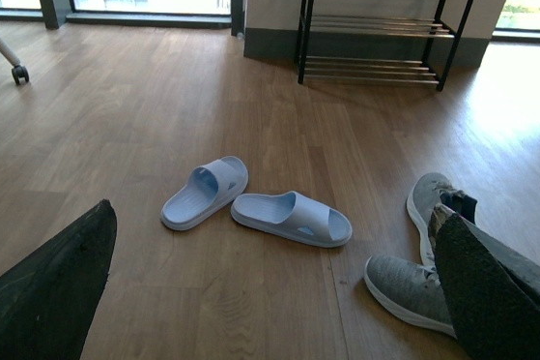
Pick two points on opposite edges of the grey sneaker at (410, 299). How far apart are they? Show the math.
Physical size ~ 9.2 cm
Endpoints: (404, 321), (421, 265)
Apparent size = sqrt((421 - 404)**2 + (321 - 265)**2) = 59 px
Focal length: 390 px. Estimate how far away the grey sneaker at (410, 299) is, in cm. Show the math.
Distance = focal length * physical size / apparent size = 390 * 9.2 / 59 = 60.8 cm
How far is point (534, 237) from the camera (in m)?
0.725
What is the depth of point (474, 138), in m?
1.014
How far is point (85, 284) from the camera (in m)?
0.084
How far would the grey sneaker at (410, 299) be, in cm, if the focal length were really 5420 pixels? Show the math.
Distance = focal length * physical size / apparent size = 5420 * 9.2 / 59 = 845.2 cm
